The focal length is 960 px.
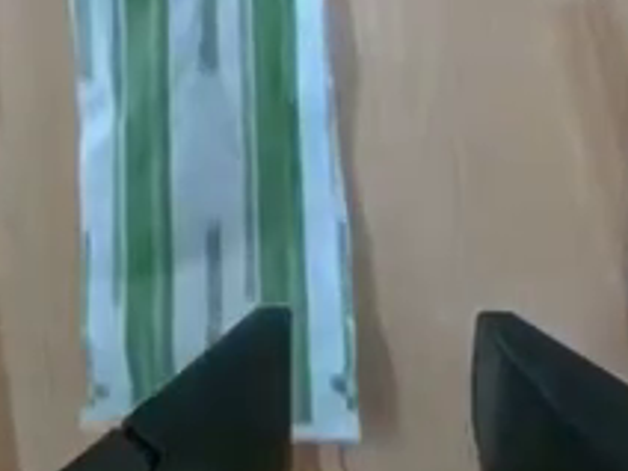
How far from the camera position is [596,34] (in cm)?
14.9

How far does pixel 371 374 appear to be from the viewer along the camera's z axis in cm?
14.5

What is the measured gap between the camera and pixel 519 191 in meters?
0.147

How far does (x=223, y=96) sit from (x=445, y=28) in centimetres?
3.6

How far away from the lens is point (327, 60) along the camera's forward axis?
14.9 centimetres

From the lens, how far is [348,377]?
14.4cm

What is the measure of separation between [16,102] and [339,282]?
0.188 ft

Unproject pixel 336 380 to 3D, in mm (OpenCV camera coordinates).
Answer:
(3, 22, 144)

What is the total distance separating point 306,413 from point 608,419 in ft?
0.233

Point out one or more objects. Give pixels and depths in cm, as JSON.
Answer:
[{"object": "green-and-white strip", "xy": [196, 134], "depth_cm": 14.8}]

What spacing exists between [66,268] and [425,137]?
0.058m

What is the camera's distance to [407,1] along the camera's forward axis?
0.150m

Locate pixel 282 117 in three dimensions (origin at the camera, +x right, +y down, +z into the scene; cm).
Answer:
(-0.5, -1.8, 14.8)

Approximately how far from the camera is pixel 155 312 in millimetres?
145

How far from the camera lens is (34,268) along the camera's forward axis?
146 millimetres
